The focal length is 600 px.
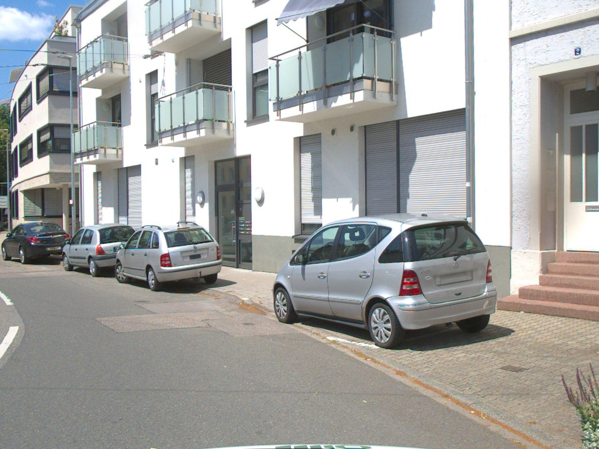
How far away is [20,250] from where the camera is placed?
2302 centimetres

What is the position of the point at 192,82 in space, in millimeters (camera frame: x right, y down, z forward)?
(-3521, -4447, 19782)

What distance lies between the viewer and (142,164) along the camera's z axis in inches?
886

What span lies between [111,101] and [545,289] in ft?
72.3

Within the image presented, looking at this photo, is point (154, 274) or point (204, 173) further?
point (204, 173)

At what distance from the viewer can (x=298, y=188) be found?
15160 mm

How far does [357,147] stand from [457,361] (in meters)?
7.30

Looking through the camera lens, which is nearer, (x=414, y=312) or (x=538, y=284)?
(x=414, y=312)

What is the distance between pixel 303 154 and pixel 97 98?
14.7m

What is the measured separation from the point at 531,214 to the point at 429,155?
252 centimetres

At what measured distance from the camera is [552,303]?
915 centimetres

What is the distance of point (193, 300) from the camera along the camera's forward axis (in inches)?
486

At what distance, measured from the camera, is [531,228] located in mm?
10099

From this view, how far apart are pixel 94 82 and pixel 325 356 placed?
792 inches

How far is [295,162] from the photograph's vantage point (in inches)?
596

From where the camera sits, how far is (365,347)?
7.56 metres

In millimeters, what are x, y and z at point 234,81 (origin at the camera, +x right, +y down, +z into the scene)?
(-1847, -3892, 17209)

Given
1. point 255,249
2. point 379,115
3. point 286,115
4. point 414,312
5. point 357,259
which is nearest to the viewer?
point 414,312

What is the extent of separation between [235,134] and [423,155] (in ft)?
22.4

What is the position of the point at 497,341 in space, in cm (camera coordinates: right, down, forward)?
(245, 139, 755)

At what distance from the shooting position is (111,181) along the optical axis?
25.1 m

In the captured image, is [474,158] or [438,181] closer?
[474,158]

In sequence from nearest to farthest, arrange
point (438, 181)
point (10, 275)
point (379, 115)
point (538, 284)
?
point (538, 284)
point (438, 181)
point (379, 115)
point (10, 275)
